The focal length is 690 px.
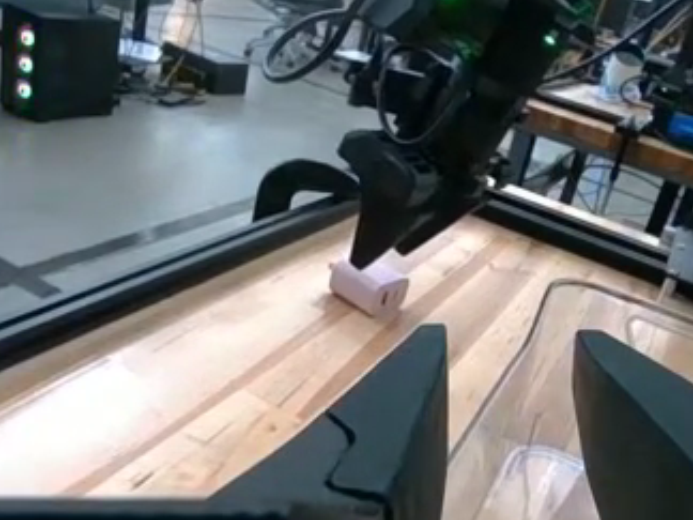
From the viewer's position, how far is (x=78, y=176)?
3.175 m

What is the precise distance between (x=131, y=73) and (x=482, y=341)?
436.5 centimetres

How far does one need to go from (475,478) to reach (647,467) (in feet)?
1.024

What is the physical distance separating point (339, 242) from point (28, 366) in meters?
0.301

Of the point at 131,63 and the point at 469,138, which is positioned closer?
the point at 469,138

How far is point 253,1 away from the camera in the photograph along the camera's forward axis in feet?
16.155

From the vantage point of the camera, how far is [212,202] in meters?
3.218

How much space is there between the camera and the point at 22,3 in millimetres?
3621

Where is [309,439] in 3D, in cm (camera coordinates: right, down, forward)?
(-0.4, 1.8, 7.2)

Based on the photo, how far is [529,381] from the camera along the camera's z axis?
18.24 inches

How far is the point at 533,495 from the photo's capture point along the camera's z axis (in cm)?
36.2

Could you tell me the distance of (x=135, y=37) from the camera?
14.920 feet

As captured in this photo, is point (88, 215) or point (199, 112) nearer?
point (88, 215)

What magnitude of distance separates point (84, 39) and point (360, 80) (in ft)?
11.836

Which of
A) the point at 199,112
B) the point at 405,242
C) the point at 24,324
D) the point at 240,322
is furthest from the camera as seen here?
the point at 199,112

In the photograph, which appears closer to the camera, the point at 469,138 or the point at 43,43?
the point at 469,138

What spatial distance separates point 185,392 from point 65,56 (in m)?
3.668

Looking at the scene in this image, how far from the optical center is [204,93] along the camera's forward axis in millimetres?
4767

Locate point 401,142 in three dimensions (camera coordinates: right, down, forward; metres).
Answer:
(0.033, -0.069, 0.408)

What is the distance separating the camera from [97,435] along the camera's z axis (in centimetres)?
35.4

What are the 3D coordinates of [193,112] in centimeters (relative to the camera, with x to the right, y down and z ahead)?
(-91.8, -90.8, 443.0)

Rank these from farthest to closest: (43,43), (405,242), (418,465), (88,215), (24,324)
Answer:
1. (43,43)
2. (88,215)
3. (405,242)
4. (24,324)
5. (418,465)

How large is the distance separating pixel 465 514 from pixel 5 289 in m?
2.179
